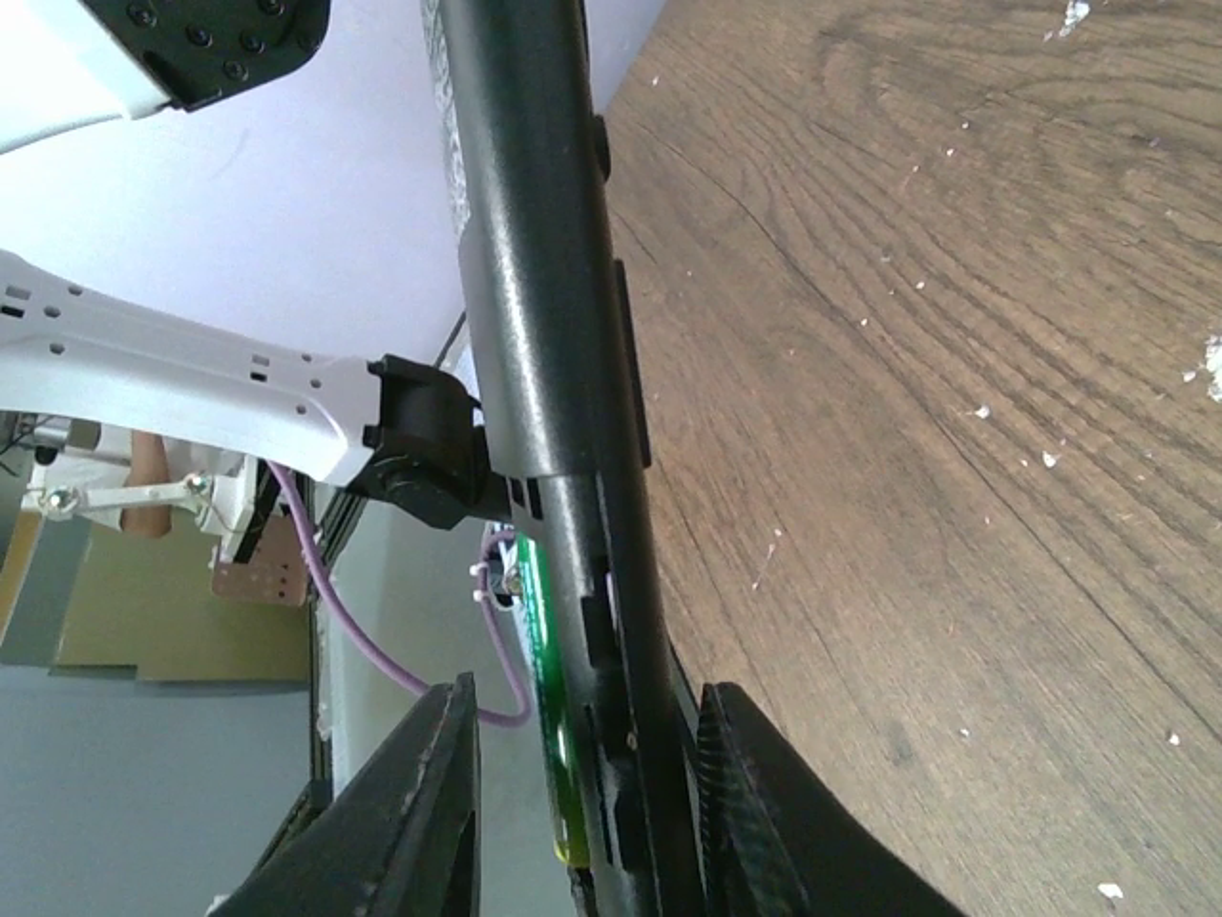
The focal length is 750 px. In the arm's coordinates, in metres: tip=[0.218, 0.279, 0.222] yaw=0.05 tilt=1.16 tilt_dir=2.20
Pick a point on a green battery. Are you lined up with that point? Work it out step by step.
Green battery: pixel (531, 564)
Where the gripper would land if lowered straight down: (1193, 773)
Offset right in the image ~ 0.011 m (measured parallel to the ground, though from here the point appears left of the landing spot)
Offset up in the image ~ 0.014 m
Image right, in the arm's axes = (cos(yaw), sin(yaw)) = (cos(0.05), sin(0.05)) = (0.999, 0.050)
Image up, in the arm's axes = (-sin(yaw), cos(yaw)) = (-0.050, 0.999)
Move = offset right * image right + offset up * image up = 0.011 * (0.999, 0.050) + 0.014 * (-0.050, 0.999) = (0.010, 0.015) m
New position = tip + move = (0.218, 0.279) + (0.010, 0.015) = (0.228, 0.294) m
Distance to move = sqrt(0.010**2 + 0.015**2) = 0.018 m
Lined up (within 0.02 m)? 0.018 < 0.02, so yes
